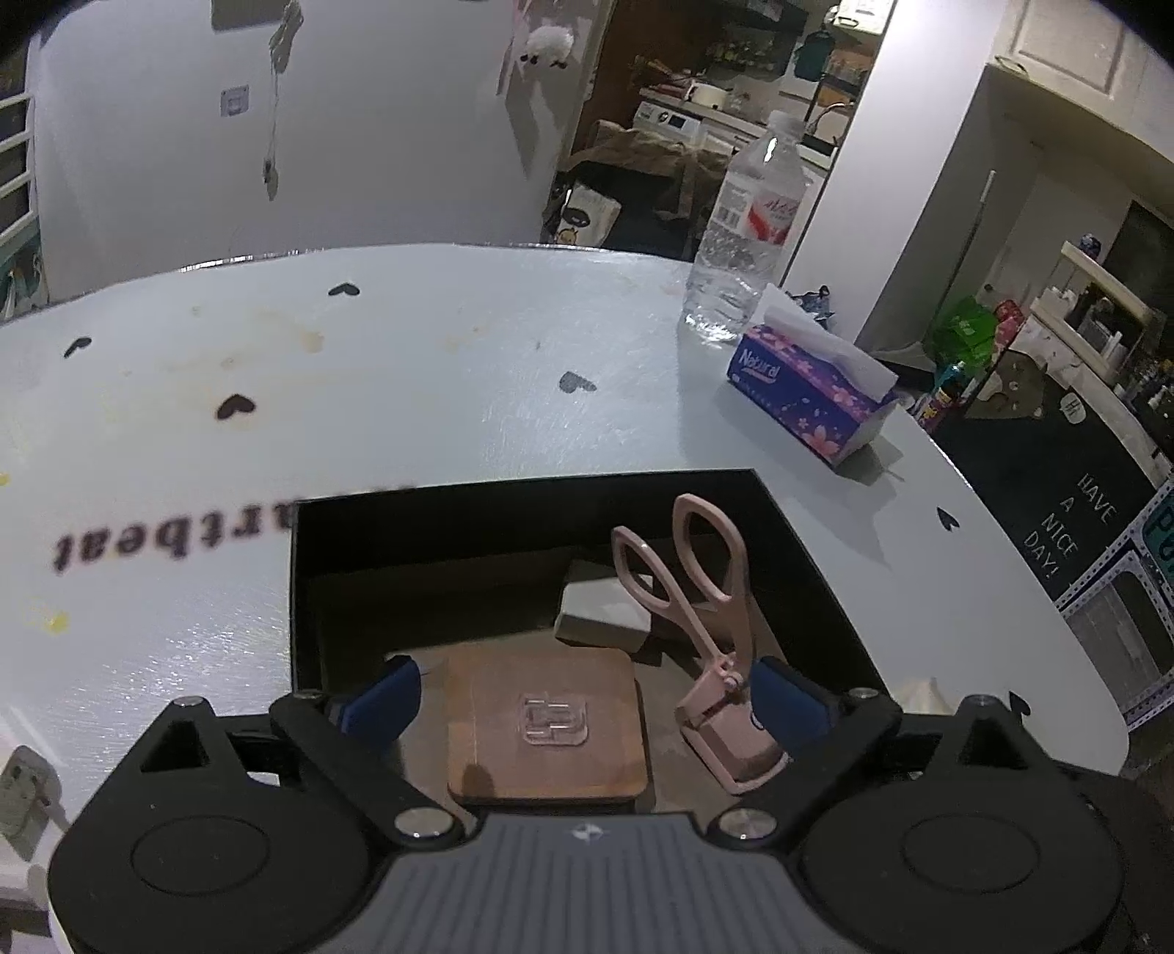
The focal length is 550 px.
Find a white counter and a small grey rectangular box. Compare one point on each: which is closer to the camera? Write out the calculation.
White counter: at (456, 382), depth ≈ 34.0 cm
Small grey rectangular box: at (606, 613), depth ≈ 22.5 cm
Comparison: 22.5 < 34.0
Closer to the camera: small grey rectangular box
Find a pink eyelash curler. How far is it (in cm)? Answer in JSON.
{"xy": [739, 612], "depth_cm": 19.1}
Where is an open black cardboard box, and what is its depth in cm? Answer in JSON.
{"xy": [800, 561], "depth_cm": 21.2}
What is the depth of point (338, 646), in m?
0.207
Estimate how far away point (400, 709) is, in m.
0.119
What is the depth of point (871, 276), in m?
1.378
